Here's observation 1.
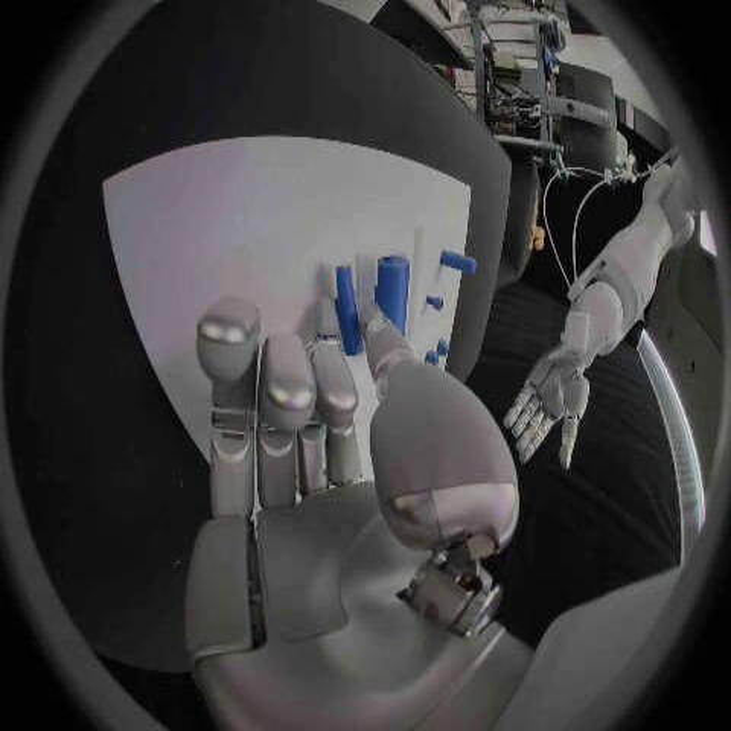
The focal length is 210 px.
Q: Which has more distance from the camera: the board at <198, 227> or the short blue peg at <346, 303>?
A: The short blue peg.
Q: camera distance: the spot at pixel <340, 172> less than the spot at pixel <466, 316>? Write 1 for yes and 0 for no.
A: 1
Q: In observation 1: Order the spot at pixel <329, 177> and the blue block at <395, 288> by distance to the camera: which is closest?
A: The spot at pixel <329, 177>.
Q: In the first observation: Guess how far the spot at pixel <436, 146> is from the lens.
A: Approx. 17.2 centimetres.
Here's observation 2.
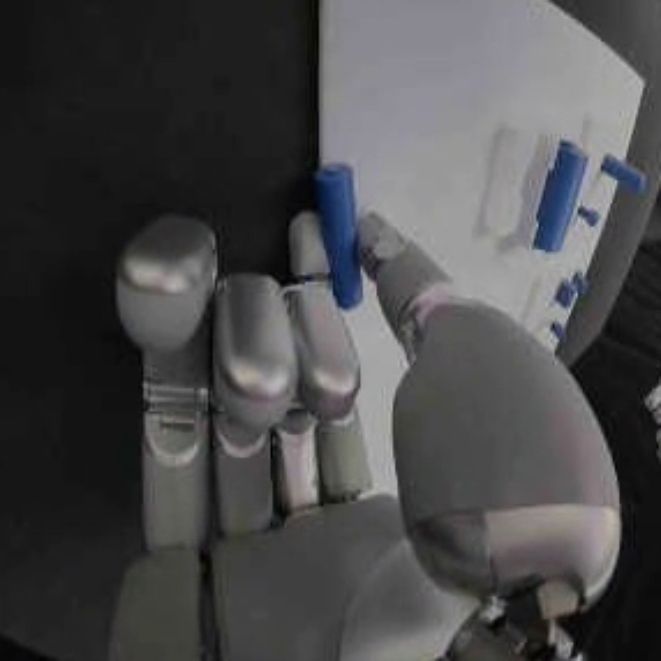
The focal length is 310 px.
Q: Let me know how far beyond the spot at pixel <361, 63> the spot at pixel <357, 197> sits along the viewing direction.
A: Approx. 3.2 centimetres.
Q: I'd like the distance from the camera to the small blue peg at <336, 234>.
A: Approx. 13.0 centimetres.
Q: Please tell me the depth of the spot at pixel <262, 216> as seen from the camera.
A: Approx. 13.2 centimetres.
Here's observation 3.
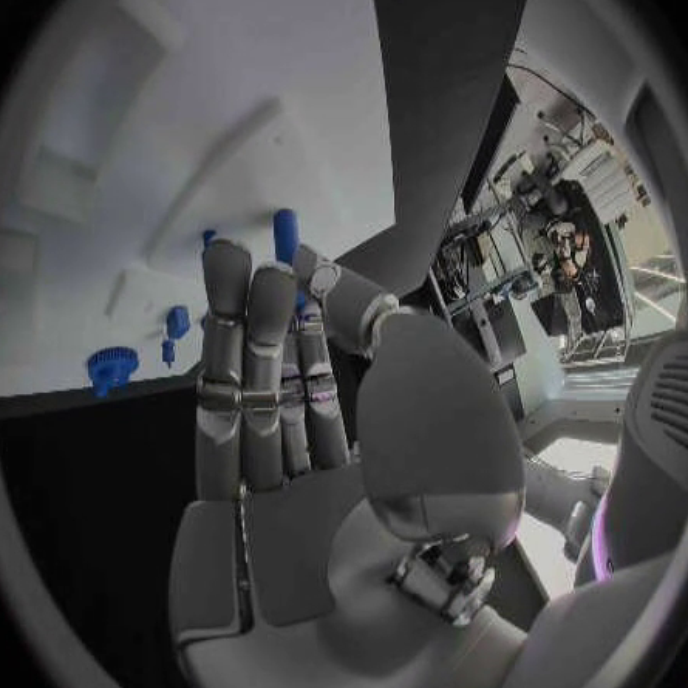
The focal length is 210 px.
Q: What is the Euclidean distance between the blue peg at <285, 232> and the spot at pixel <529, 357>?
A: Approx. 384.1 centimetres.
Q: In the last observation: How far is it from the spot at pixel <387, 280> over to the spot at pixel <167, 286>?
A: Approx. 37.0 centimetres.
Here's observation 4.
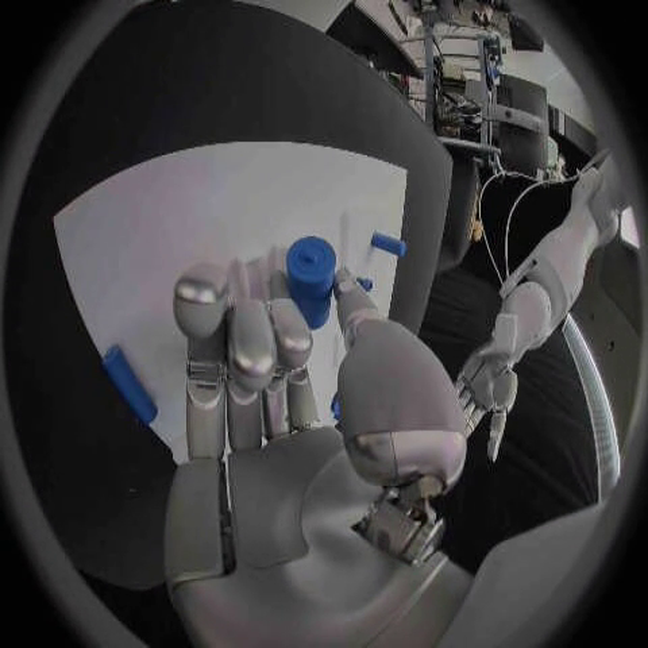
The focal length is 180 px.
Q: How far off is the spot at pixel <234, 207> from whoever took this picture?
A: Approx. 10.3 centimetres.
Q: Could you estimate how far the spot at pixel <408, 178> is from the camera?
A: Approx. 23.8 centimetres.
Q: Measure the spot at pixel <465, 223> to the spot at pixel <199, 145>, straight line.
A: Approx. 159.4 centimetres.
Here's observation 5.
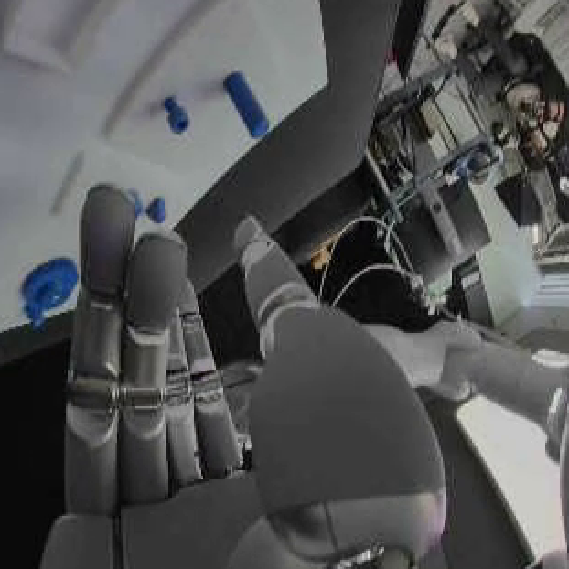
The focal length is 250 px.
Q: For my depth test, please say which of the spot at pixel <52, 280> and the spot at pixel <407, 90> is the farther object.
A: The spot at pixel <407, 90>.
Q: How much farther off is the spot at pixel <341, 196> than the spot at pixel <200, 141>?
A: Approx. 125.9 centimetres.
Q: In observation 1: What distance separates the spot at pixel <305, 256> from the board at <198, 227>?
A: Approx. 6.7 centimetres.
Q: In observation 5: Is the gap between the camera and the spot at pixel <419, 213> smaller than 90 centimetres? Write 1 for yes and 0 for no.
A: 0
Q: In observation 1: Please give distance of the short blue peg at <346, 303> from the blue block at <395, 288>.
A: Approx. 3.9 centimetres.
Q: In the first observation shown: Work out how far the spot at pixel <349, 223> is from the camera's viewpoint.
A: Approx. 13.7 centimetres.
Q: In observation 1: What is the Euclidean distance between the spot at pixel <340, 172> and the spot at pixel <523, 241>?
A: Approx. 155.6 centimetres.
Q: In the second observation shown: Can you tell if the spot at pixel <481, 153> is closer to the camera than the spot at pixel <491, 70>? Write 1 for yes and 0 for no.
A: 0
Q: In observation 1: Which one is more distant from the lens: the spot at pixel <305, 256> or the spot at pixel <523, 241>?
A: The spot at pixel <523, 241>.
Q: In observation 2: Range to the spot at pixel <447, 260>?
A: Approx. 18.5 centimetres.
